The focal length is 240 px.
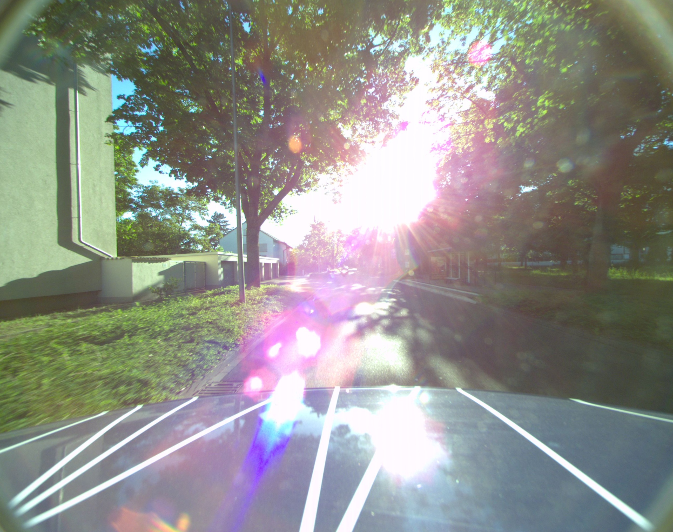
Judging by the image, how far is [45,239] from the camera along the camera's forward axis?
8.20 metres

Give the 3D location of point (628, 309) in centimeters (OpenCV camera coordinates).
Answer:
(688, 97, 558)

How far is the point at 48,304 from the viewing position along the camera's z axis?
27.8ft

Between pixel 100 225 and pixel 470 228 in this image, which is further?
pixel 470 228

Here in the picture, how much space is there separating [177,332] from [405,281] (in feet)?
73.6

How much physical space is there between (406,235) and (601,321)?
21.0m

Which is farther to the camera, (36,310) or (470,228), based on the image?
(470,228)

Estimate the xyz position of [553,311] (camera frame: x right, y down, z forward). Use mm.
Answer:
(5629, 1126, 6166)

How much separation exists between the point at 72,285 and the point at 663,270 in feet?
146

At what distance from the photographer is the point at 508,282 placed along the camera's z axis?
731 inches

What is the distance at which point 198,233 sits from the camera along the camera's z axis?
26.4 metres

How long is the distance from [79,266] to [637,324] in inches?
660

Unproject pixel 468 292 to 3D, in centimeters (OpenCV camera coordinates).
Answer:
(745, 136, 1346)

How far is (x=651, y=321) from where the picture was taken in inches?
183

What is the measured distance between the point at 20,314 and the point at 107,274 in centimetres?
274

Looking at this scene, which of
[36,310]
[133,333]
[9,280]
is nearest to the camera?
[133,333]

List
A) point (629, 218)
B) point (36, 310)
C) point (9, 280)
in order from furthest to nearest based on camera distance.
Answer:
point (629, 218), point (36, 310), point (9, 280)

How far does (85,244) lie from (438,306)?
48.3 feet

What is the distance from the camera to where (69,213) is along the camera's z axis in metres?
8.97

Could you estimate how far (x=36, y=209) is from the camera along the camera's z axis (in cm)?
796

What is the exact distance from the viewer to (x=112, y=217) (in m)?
10.6

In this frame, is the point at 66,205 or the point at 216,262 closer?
the point at 66,205

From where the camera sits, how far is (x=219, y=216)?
73783mm
